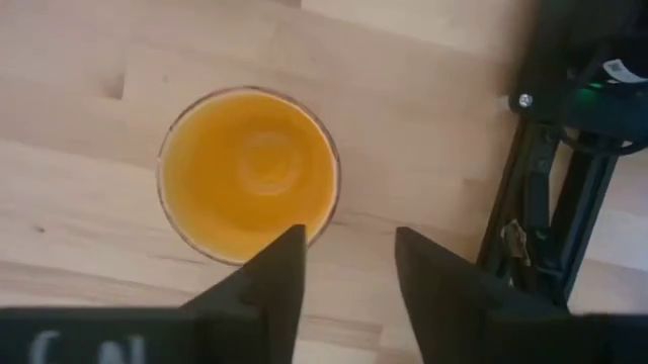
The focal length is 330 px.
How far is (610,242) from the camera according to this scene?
0.285 meters

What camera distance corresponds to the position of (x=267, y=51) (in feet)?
0.802

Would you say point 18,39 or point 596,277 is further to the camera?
point 596,277

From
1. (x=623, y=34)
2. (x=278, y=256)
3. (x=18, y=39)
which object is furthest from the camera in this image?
(x=18, y=39)

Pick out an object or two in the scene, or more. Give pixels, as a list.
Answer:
- yellow mug (250, 174)

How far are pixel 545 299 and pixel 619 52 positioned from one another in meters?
0.167

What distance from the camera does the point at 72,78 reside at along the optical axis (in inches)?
9.27

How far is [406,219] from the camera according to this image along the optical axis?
0.890 ft

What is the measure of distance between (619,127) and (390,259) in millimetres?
190

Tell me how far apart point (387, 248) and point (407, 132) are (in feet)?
0.311

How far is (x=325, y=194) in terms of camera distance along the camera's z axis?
16.5 centimetres

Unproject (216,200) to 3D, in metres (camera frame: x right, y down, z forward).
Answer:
(-0.056, 0.009, 0.175)

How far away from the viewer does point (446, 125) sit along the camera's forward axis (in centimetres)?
26.4

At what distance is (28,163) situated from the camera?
0.789 ft

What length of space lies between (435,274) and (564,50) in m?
0.240

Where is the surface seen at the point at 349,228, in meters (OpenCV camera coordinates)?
(0.022, 0.036, 0.268)

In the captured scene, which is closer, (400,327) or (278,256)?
(278,256)

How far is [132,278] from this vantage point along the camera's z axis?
259 mm
